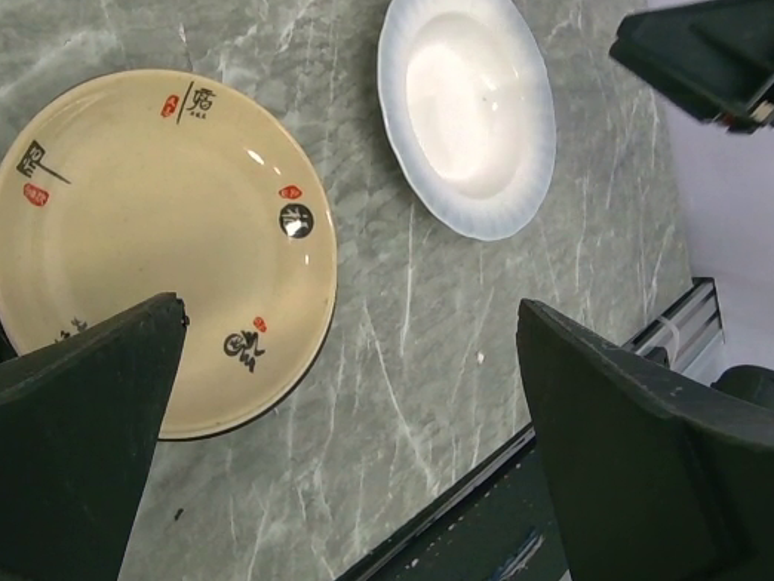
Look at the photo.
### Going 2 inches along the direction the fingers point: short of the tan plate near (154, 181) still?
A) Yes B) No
A) Yes

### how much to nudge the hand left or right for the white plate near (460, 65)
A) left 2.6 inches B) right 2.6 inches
B) right 2.6 inches

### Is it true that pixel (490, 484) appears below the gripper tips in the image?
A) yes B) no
A) yes

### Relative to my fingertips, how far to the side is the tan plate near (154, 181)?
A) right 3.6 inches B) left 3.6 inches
B) left 3.6 inches

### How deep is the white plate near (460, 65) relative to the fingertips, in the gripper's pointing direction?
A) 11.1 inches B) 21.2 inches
A) 11.1 inches

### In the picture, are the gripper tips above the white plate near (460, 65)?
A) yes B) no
B) no

